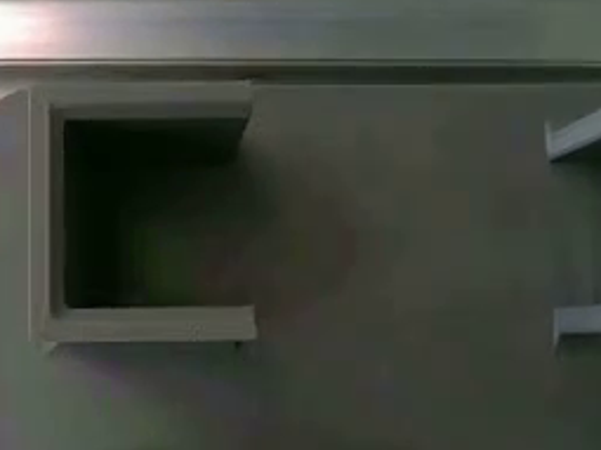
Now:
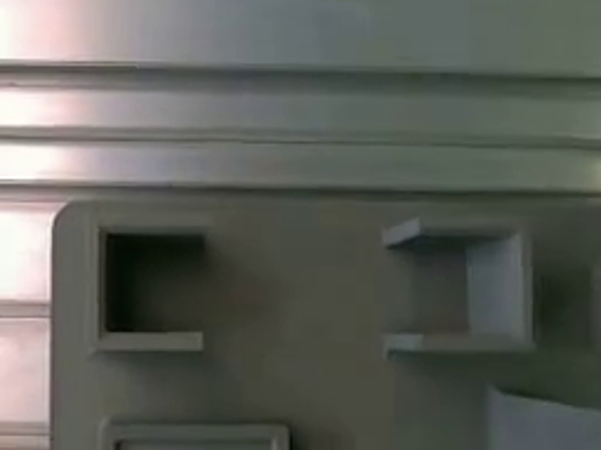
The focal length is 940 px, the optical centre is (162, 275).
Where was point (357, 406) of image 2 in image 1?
[504, 434]
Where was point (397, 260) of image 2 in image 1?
[566, 182]
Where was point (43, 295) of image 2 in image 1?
out of view
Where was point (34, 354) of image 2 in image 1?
out of view
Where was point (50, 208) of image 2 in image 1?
out of view
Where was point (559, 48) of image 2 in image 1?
out of view
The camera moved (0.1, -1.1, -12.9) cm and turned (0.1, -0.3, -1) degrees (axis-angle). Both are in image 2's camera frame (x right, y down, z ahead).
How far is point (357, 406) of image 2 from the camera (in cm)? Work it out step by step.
Same point in image 1: (504, 434)
Lens distortion: small
With the camera's turn undone = (504, 434) rotated by (-0.1, 0.3, 1) degrees = (507, 442)
Parallax in x = 507 - 357 = 150 px
Pixels from centre = 507 - 162 = 345 px
Depth = (focal length · move right - pixels from centre · move ahead) / parallax = (940 · 0.1 - 345 · (-12.9)) / 150 = (94 - (-4450.5)) / 150 = 4544.5 / 150 = 30.3 cm
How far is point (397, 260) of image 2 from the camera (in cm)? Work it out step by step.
Same point in image 1: (566, 182)
Lens distortion: small
With the camera's turn undone = (566, 182) rotated by (-0.1, 0.3, 1) degrees = (573, 191)
Parallax in x = 573 - 397 = 176 px
Pixels from centre = 573 - 162 = 411 px
Depth = (focal length · move right - pixels from centre · move ahead) / parallax = (940 · 0.1 - 411 · (-12.9)) / 176 = (94 - (-5301.9)) / 176 = 5395.9 / 176 = 30.7 cm
